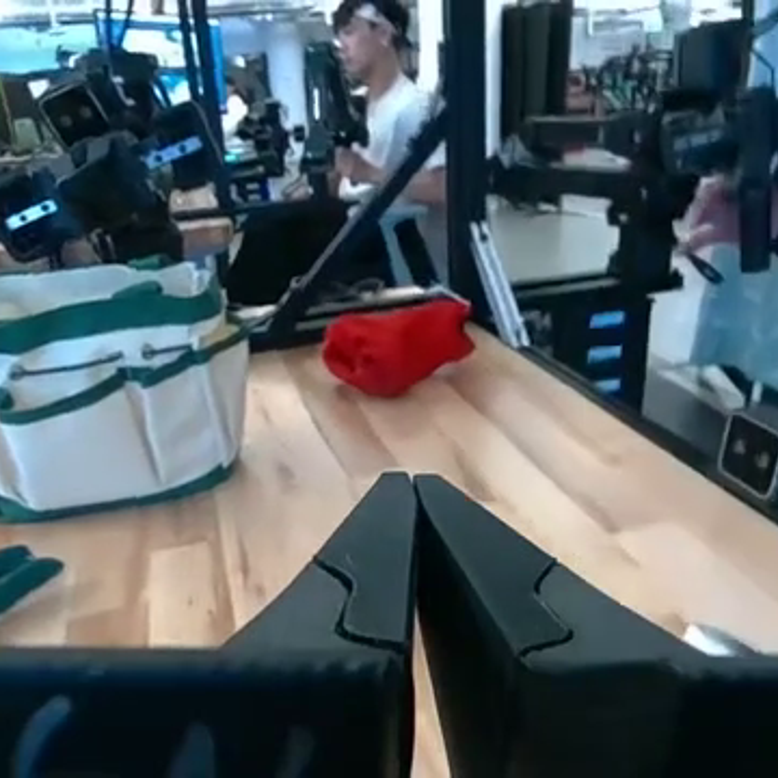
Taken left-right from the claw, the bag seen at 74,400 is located 17.8 cm to the left.
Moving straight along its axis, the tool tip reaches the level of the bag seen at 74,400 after 30.2 cm.
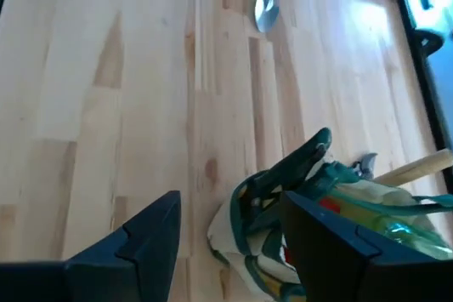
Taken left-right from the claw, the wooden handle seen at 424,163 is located 20.1 cm to the right.
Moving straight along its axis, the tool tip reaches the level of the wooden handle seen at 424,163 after 15.1 cm.
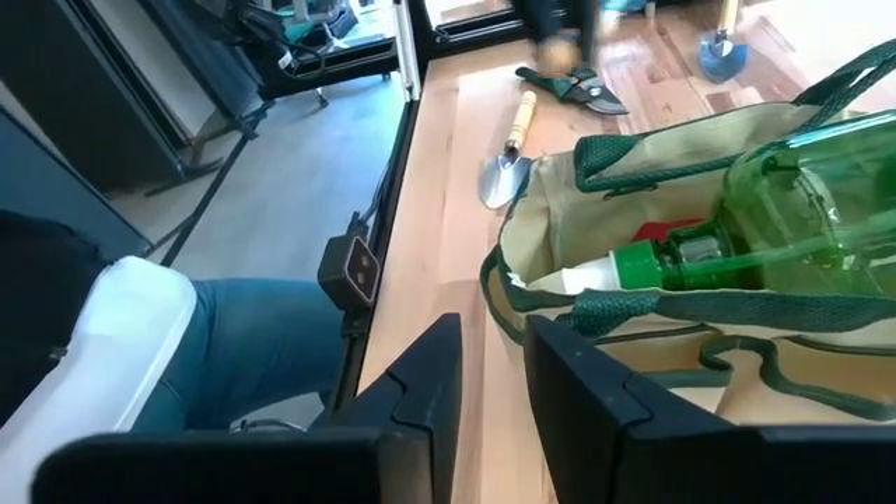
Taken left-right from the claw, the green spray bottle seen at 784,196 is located 10.7 cm to the right.
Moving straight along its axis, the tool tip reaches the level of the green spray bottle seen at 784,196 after 6.2 cm.
